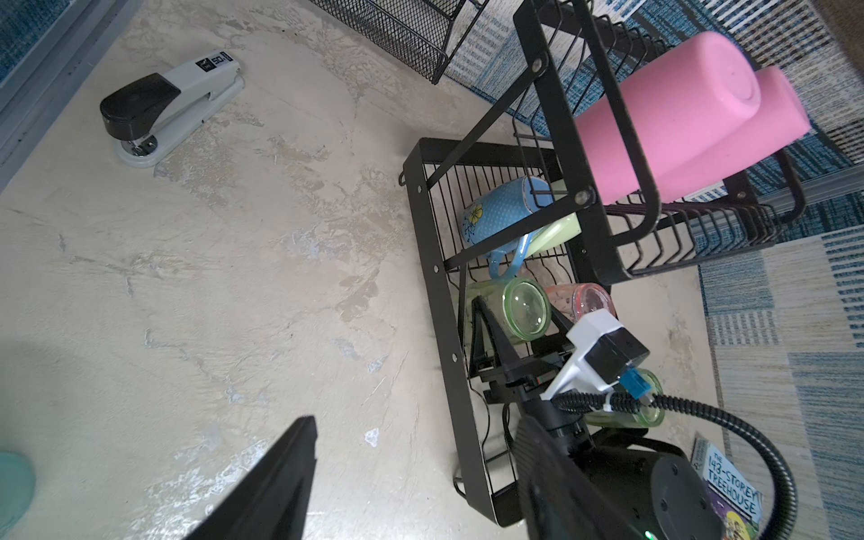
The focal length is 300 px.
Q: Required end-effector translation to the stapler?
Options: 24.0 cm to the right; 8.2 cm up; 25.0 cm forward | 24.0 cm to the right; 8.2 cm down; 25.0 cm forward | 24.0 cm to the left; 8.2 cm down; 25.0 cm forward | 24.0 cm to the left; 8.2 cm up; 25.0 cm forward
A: 24.0 cm to the left; 8.2 cm up; 25.0 cm forward
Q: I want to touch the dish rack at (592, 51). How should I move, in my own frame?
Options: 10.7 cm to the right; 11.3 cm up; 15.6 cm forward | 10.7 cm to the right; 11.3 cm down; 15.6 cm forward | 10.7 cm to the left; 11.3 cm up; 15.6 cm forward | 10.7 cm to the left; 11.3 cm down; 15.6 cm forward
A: 10.7 cm to the right; 11.3 cm up; 15.6 cm forward
